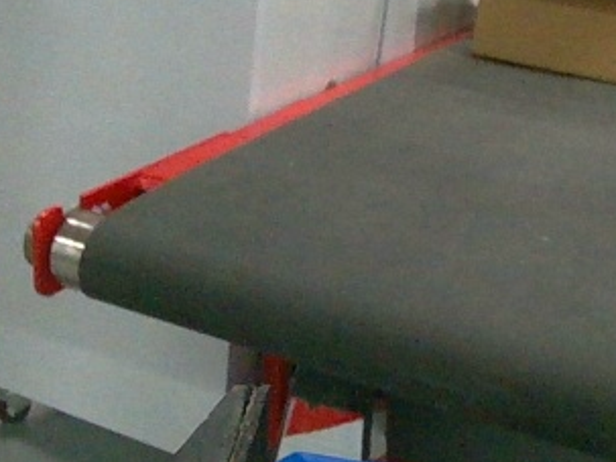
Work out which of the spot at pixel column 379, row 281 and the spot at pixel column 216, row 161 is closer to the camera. Pretty sure it's the spot at pixel column 379, row 281.
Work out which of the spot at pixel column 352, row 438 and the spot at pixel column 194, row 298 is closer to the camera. Pretty sure it's the spot at pixel column 194, row 298.
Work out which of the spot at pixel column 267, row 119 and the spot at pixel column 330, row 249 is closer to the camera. Pretty sure it's the spot at pixel column 330, row 249.
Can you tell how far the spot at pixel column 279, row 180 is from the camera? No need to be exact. It's about 1035 mm away.
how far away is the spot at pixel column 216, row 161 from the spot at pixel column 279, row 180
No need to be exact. Straight line: 95 mm.
